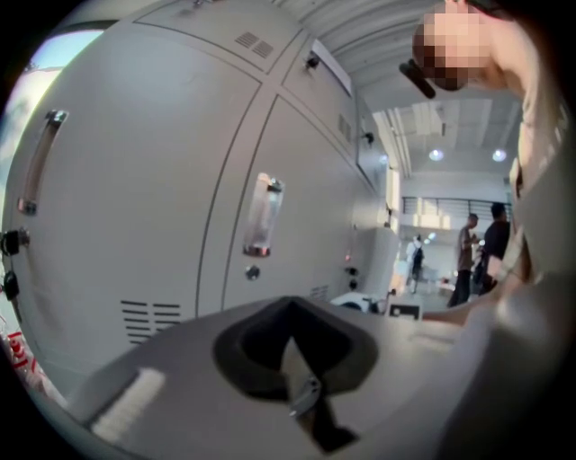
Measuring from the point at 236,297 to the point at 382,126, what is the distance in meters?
5.156

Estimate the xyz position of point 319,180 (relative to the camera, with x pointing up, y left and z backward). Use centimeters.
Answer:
(9.4, -5.6, -24.6)

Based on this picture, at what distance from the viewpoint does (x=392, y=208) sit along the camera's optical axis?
4265mm

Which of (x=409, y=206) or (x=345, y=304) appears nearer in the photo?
(x=345, y=304)

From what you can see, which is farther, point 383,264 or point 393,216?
point 393,216

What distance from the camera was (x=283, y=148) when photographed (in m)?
0.187

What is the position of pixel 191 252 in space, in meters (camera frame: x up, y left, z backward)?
(-0.024, 0.102, -0.123)

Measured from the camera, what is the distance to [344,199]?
318mm

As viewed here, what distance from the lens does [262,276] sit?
0.184 metres

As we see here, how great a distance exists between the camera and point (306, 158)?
219 millimetres

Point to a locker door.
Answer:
(136, 207)

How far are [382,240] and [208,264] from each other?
668mm

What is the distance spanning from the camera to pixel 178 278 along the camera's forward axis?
0.114m

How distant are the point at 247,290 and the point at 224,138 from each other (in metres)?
0.193

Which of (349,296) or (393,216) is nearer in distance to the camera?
(349,296)

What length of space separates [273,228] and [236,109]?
16.9 cm

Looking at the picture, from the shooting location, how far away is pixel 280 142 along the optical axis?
0.596 feet

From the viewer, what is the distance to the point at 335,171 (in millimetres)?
282
